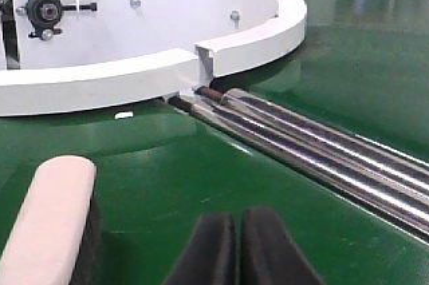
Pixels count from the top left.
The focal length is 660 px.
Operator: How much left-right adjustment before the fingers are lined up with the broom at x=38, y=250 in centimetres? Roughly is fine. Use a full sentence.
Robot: The lateral offset of the broom at x=38, y=250 from the gripper fingertips is 9 cm left.
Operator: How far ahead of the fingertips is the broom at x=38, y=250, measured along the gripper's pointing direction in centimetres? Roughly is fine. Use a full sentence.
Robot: In the gripper's forward direction, the gap from the tips to the broom at x=38, y=250 measures 18 cm.
